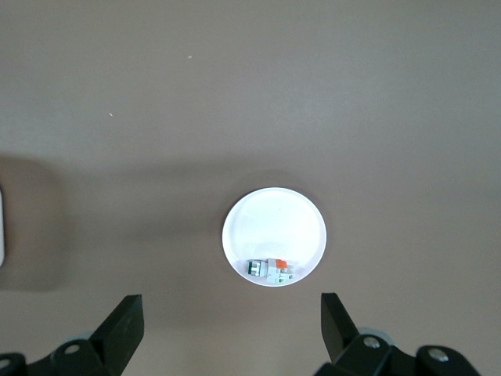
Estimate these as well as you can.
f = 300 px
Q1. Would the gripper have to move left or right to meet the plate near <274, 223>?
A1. right

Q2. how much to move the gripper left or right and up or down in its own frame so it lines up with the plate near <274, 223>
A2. 5.4 cm right / 4.7 cm down

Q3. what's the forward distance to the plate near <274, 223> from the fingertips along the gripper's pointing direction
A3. 38.2 cm

